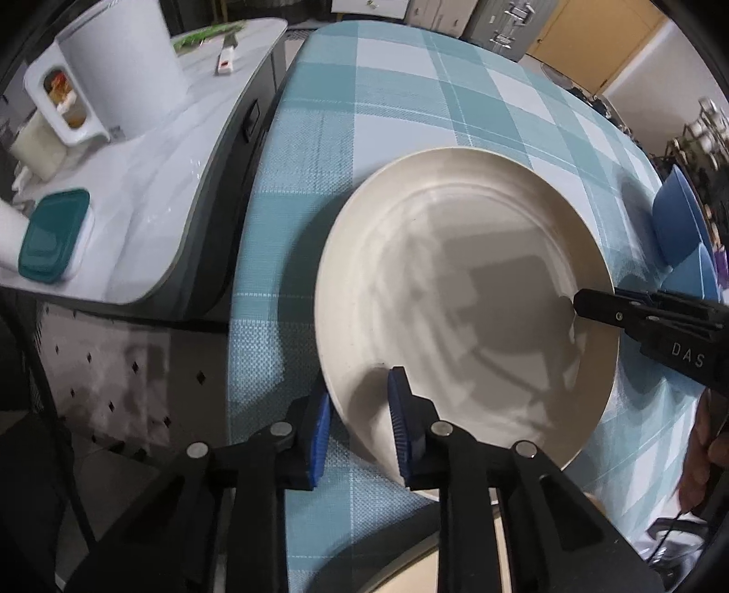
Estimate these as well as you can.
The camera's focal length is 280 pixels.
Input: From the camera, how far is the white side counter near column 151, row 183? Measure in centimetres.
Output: It's about 20.8 centimetres away.
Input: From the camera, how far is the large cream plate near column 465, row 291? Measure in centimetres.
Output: It's about 13.7 centimetres away.
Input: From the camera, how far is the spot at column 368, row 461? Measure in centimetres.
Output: It's about 11.8 centimetres away.
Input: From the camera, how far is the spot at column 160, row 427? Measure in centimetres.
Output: It's about 44.0 centimetres away.
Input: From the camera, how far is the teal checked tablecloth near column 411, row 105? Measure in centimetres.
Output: It's about 16.6 centimetres away.
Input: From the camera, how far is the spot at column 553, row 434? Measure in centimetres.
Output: It's about 11.8 centimetres away.
